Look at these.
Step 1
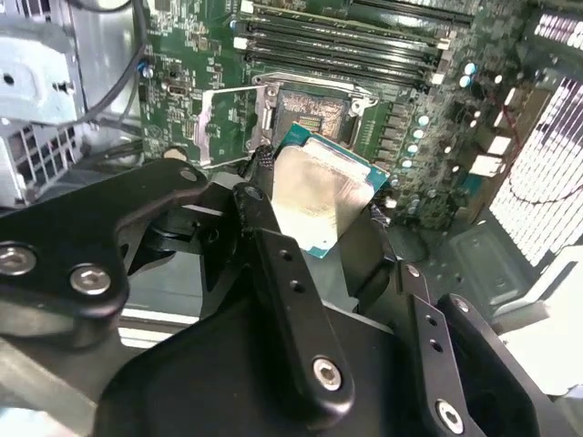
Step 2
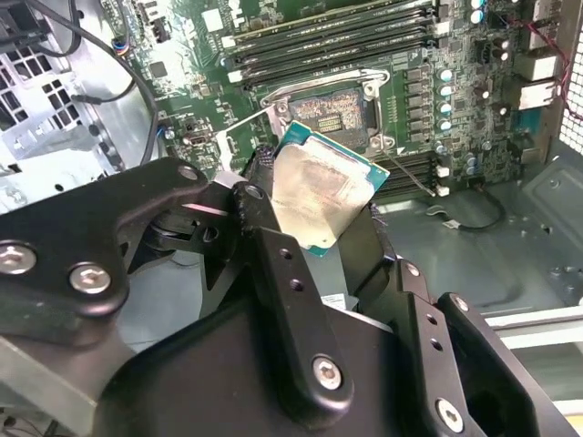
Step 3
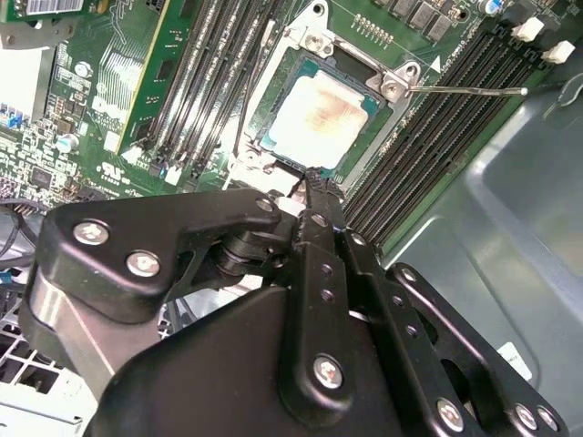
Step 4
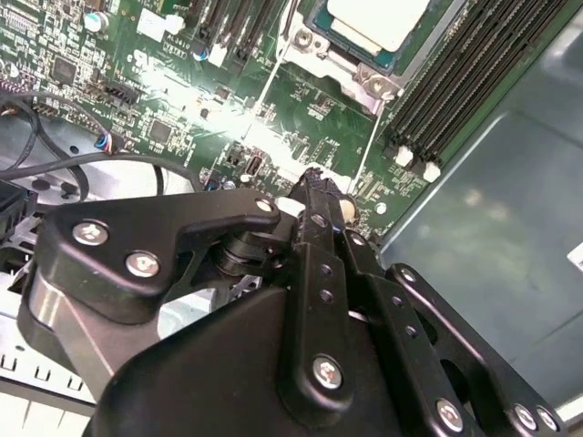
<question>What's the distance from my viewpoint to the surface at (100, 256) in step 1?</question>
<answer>65 mm</answer>
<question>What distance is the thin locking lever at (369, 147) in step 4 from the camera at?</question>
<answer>219 mm</answer>
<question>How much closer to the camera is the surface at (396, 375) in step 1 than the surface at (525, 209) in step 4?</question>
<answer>83 mm</answer>
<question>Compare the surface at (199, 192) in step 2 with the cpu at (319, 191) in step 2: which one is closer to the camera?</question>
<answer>The surface at (199, 192) in step 2</answer>
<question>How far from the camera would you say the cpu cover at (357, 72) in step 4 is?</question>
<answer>191 mm</answer>
